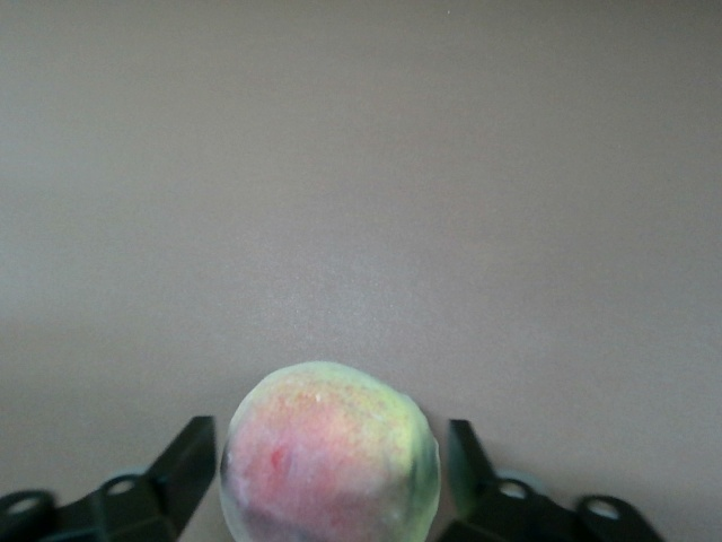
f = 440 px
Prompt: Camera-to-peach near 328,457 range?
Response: Roughly 130 mm.

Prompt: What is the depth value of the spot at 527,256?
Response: 206 mm or so.

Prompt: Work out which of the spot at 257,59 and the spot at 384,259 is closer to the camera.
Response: The spot at 384,259 is the nearer one.

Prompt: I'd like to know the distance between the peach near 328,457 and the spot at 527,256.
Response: ~132 mm

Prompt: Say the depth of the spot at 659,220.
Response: Roughly 202 mm from the viewpoint.

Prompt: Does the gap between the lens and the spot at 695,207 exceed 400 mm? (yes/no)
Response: no

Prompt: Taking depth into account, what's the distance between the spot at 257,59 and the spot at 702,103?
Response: Looks like 243 mm.

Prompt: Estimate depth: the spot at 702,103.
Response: 216 mm, roughly.

